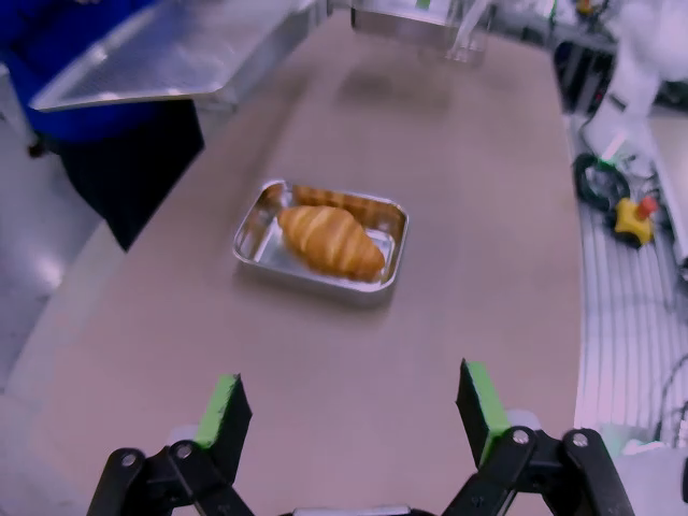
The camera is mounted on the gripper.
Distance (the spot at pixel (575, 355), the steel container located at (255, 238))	16 inches
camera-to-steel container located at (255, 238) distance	18 inches
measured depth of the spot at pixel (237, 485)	13 inches
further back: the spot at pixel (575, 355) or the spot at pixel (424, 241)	The spot at pixel (424, 241)
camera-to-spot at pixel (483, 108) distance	26 inches
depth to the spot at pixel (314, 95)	27 inches
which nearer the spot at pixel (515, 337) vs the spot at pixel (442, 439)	The spot at pixel (442, 439)
